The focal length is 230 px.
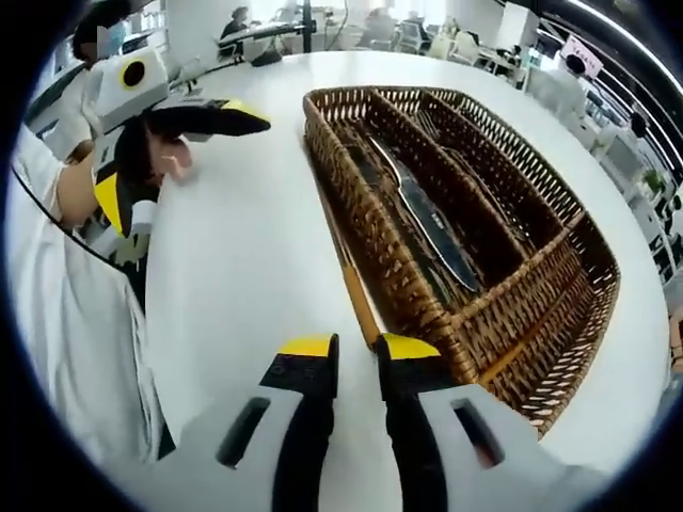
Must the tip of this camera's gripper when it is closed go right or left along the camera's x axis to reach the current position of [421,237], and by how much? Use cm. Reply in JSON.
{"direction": "right", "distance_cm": 3.9}

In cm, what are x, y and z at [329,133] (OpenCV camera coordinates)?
(-1.9, -8.1, 16.0)

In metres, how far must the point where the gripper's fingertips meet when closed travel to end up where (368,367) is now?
0.02

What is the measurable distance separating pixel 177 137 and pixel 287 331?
0.717 ft

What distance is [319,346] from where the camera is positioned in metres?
0.09

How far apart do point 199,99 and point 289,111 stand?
0.515 feet

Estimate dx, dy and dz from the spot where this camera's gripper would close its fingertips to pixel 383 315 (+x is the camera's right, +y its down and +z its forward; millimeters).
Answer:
(8, -6, 13)

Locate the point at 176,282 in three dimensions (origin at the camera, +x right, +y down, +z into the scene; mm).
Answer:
(-141, 34, 136)

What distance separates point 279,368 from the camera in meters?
0.07

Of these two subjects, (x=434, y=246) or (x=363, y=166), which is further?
(x=363, y=166)

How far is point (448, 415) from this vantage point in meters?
0.04

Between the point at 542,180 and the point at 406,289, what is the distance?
0.25 m

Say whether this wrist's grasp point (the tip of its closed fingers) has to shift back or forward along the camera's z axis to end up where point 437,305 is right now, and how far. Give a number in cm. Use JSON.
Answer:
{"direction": "back", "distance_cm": 3.2}

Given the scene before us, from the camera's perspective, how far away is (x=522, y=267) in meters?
0.11

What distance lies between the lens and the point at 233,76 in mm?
409

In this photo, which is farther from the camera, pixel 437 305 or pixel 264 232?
pixel 264 232

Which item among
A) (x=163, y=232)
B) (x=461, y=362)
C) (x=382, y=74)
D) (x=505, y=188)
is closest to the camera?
(x=461, y=362)

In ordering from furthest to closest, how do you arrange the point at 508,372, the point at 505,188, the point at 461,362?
the point at 505,188 → the point at 508,372 → the point at 461,362

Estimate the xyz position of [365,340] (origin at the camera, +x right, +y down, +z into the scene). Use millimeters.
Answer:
(7, 64, 133)

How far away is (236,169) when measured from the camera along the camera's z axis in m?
0.21

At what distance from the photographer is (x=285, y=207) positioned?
18.4 cm

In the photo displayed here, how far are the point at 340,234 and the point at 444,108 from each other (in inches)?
8.32

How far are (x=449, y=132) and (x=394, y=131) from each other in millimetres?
82

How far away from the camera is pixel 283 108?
0.935 ft

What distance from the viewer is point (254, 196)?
187 mm

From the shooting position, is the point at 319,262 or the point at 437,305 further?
the point at 319,262

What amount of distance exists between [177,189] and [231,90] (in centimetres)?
30.8
